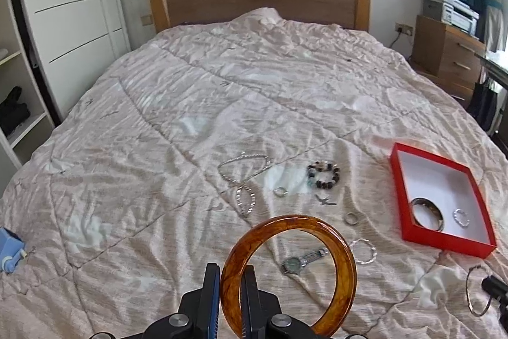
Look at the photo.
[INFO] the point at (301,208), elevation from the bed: 0 cm.
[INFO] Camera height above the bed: 28 cm.
